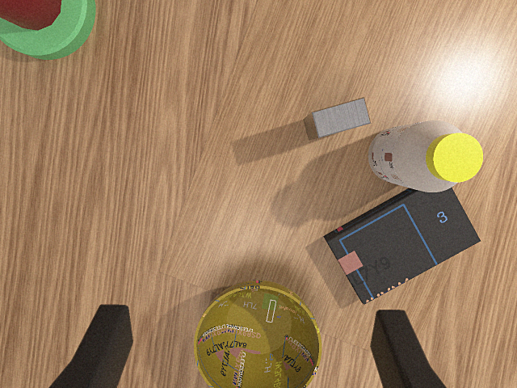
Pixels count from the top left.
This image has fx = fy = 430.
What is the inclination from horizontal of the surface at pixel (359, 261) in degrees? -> 0
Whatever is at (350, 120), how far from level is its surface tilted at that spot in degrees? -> 0
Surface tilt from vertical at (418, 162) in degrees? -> 26
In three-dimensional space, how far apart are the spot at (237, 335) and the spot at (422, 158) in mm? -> 238
